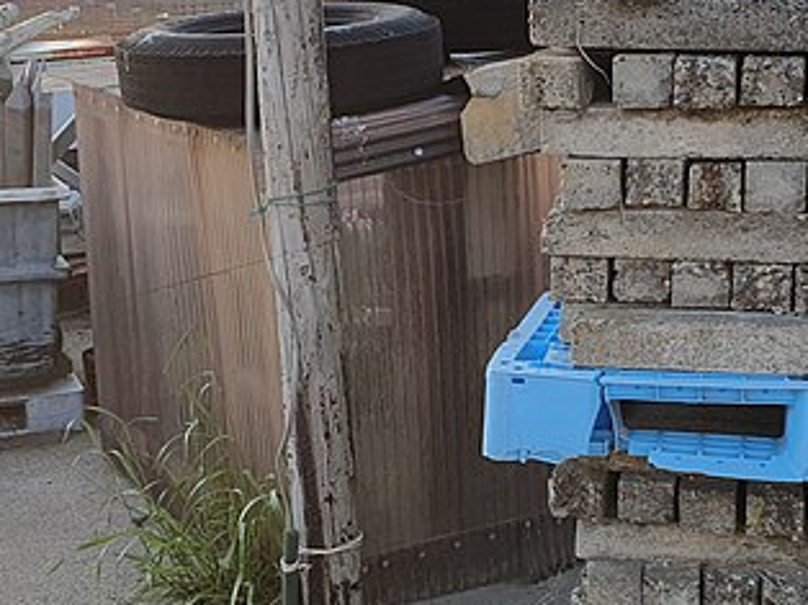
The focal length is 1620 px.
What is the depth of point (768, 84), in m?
3.025
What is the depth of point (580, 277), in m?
3.203
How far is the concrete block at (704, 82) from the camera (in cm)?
305.1
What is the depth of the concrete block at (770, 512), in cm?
322.5
